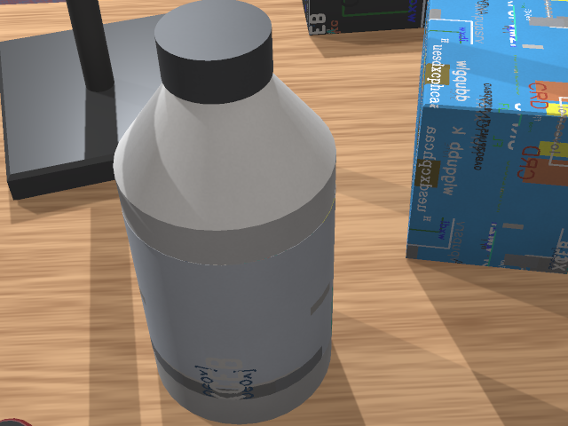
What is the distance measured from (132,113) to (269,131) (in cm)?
18.3

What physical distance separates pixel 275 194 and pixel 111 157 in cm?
16.5

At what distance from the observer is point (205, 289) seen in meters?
0.23

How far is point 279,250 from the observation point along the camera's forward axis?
224mm

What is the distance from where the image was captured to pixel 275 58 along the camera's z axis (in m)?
0.44

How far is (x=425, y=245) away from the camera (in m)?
0.32

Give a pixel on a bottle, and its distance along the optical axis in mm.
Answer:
(230, 219), 212 mm

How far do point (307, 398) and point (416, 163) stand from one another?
0.304 feet

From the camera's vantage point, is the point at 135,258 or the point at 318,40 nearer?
the point at 135,258

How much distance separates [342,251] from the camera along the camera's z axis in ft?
1.10

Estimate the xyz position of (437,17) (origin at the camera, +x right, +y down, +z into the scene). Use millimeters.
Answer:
(60, -77, 318)

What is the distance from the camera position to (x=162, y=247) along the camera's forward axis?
22.3cm

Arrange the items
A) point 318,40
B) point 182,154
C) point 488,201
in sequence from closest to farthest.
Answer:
point 182,154 < point 488,201 < point 318,40

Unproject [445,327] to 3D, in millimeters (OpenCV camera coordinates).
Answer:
(61, 43, 305)

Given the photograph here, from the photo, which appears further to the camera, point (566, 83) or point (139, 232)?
point (566, 83)

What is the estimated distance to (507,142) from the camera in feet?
0.93

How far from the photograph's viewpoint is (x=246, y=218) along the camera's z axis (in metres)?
0.21

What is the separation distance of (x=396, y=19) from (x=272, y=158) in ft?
0.87
